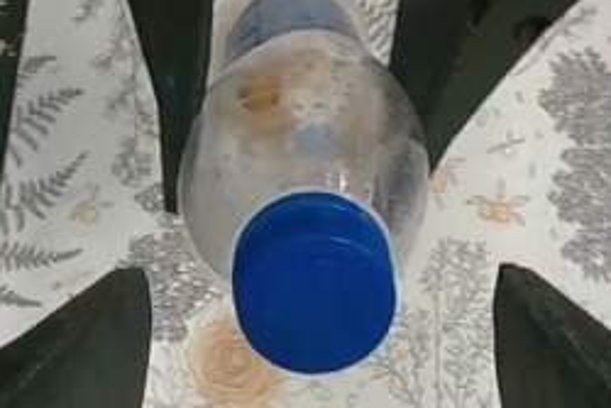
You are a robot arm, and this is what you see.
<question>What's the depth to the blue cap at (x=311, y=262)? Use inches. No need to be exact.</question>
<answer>Roughly 7 in from the viewpoint.</answer>
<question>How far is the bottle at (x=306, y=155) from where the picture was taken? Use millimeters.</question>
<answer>Roughly 200 mm.</answer>
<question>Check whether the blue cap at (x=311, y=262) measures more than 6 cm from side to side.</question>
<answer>No.</answer>
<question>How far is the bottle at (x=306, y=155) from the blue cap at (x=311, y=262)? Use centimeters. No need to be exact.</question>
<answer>~4 cm</answer>
